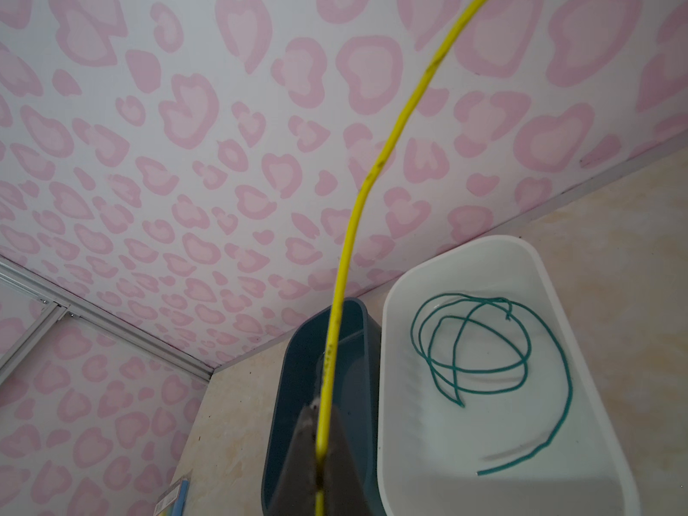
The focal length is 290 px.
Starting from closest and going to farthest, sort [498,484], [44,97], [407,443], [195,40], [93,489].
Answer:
[498,484]
[407,443]
[195,40]
[44,97]
[93,489]

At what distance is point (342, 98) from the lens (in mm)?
333

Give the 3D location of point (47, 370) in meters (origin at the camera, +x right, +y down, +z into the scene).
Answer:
(-0.651, 0.231, 0.572)

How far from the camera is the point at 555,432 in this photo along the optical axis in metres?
0.236

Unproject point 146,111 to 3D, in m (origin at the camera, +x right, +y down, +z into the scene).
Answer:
(-0.261, -0.181, 0.357)

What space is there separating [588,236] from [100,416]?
93.1 centimetres

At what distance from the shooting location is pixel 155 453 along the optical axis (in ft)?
2.172

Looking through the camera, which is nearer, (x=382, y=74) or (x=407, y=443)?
(x=407, y=443)

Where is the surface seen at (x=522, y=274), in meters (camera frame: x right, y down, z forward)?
(0.177, 0.016, 0.309)

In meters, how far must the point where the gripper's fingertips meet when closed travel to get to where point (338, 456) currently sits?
0.025

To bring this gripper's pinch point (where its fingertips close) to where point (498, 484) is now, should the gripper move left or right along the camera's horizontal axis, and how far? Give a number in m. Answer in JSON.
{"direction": "right", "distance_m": 0.135}

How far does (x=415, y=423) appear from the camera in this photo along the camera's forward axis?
30.3 centimetres

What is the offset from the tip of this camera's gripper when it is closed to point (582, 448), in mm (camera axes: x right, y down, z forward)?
(183, 79, 134)

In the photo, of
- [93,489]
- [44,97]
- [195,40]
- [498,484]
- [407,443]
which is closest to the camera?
[498,484]

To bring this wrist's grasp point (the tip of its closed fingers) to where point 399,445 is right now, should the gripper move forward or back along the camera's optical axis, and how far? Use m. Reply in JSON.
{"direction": "forward", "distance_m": 0.181}

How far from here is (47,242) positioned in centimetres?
53.1

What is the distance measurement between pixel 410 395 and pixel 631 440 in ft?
0.532

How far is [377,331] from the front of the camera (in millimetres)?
384

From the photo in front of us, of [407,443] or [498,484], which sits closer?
[498,484]

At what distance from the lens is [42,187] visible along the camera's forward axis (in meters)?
0.448

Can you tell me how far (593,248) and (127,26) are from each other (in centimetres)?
53.6

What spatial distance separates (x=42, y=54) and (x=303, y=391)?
537mm

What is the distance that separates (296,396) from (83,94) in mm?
484

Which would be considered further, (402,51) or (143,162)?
(143,162)

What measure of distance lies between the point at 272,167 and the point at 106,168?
0.888 ft

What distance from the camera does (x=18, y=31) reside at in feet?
1.012

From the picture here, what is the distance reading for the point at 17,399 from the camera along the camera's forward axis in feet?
1.716
